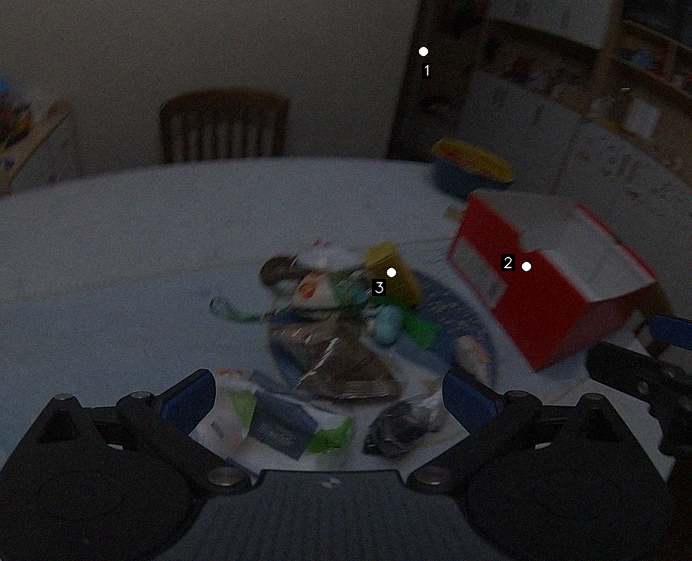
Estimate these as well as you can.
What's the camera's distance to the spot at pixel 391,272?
approximately 14.2 in
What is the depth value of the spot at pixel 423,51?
approximately 106.5 in
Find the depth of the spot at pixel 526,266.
approximately 14.0 in
